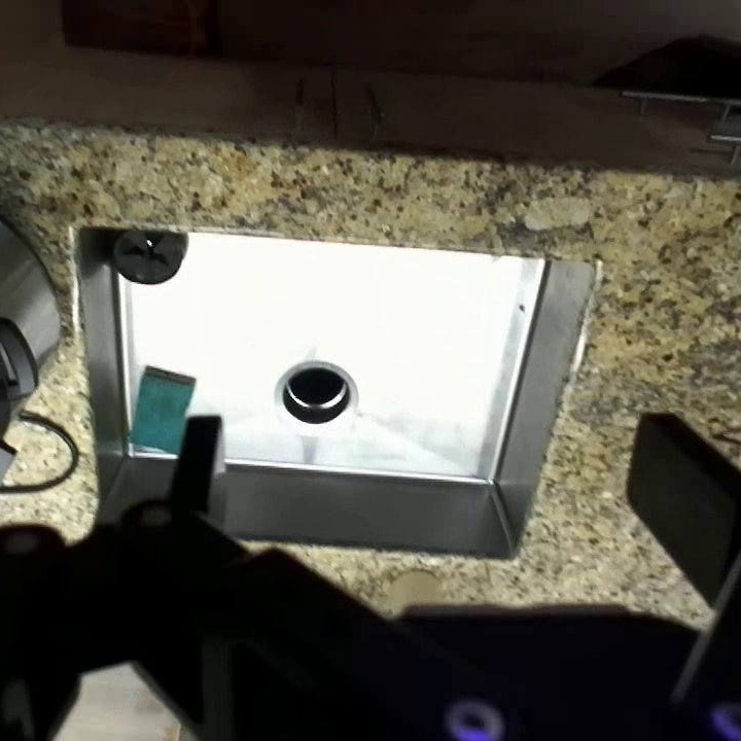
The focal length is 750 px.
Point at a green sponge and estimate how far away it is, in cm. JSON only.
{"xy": [166, 392], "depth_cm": 96.0}
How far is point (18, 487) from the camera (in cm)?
88.0
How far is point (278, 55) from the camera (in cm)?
143.9
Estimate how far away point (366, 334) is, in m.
0.95
